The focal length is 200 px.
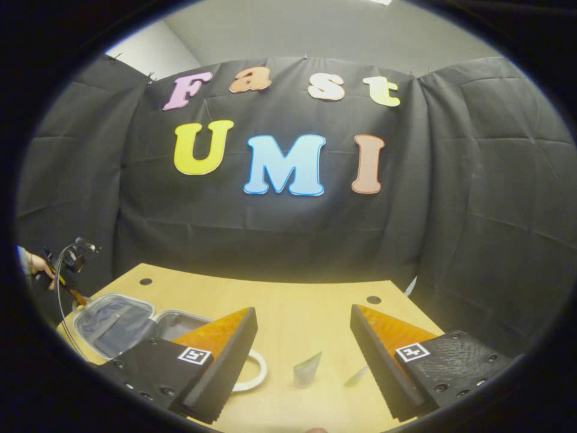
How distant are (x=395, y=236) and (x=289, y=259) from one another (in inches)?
20.36

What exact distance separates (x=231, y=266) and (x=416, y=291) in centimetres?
96.6

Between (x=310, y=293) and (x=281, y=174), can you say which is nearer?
(x=310, y=293)

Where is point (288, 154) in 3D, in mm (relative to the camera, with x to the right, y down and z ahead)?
(0, -302, 818)

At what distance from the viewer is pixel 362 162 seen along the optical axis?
81.6 centimetres

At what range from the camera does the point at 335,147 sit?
0.816 metres

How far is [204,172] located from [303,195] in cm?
46.3

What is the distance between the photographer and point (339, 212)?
850 mm

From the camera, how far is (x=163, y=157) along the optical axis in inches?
32.08

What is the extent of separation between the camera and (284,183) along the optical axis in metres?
0.825

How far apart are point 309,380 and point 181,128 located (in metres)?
1.191

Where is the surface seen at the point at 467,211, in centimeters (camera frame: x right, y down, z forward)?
(76.9, -5.0, 59.9)

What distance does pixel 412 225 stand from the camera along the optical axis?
0.837 meters

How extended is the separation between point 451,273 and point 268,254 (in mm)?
860

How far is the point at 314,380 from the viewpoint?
0.272 metres

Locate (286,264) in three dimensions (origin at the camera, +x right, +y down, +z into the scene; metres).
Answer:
(-0.010, 0.239, 0.850)

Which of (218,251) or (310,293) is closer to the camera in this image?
(310,293)

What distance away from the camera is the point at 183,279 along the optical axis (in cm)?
66.8

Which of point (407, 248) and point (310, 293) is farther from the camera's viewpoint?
point (407, 248)

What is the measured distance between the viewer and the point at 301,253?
847 millimetres

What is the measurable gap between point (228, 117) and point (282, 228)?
2.141 ft
